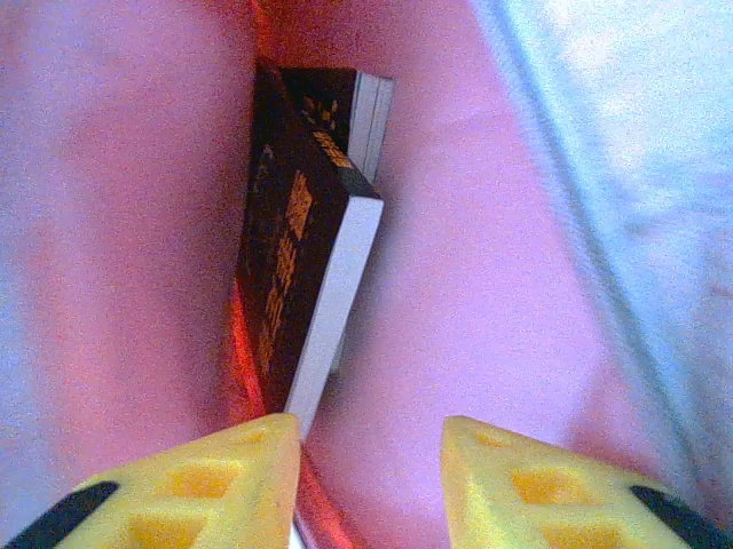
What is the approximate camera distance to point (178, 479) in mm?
69

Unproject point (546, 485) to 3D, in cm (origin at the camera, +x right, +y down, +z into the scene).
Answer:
(2.9, 3.3, 7.0)

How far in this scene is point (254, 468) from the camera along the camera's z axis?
6.8 cm

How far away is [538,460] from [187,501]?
53 millimetres

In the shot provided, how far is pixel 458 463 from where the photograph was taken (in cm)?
7.6

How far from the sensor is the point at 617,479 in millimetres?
65

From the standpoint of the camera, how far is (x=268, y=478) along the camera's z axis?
0.069 m

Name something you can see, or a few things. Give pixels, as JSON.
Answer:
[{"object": "dark thick book", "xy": [304, 263]}]

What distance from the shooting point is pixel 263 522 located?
0.066m

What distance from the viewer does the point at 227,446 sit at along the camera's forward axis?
7.5cm

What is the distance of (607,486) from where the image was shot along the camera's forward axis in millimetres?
63

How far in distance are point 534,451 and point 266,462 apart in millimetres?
43

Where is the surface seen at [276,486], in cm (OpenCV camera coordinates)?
(-1.4, 3.5, 7.4)
